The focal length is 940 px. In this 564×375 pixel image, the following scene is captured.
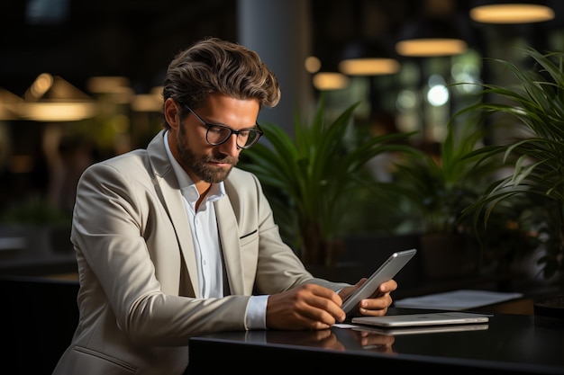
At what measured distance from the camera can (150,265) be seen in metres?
2.33

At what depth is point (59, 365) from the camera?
249 cm

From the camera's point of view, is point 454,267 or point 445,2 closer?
point 454,267

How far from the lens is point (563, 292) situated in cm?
388

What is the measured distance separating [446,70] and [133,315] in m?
13.1

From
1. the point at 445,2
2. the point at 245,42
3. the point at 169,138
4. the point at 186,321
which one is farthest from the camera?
the point at 445,2

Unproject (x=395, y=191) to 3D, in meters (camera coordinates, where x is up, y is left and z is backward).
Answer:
(-0.02, -0.49, -4.07)

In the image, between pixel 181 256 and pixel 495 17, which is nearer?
pixel 181 256

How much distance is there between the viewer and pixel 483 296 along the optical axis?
3676 mm

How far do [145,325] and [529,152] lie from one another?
3.67 ft

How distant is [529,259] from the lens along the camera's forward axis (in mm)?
4430

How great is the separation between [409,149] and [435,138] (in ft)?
36.3

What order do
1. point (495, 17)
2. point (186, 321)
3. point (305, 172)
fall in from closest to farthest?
1. point (186, 321)
2. point (305, 172)
3. point (495, 17)

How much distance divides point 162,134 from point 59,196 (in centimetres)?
1006

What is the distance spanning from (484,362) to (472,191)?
268 cm

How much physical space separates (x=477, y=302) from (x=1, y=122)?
63.7 ft

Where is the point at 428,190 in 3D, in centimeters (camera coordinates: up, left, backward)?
(-1, -69, -443)

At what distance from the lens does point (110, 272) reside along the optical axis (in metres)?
2.32

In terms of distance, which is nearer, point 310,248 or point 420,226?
point 310,248

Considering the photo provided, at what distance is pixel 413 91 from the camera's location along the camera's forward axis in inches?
619

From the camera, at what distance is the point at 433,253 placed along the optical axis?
4.37 m

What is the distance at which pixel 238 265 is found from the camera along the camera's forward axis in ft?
8.64

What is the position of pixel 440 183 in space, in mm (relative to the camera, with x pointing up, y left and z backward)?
(17, -737, -4402)
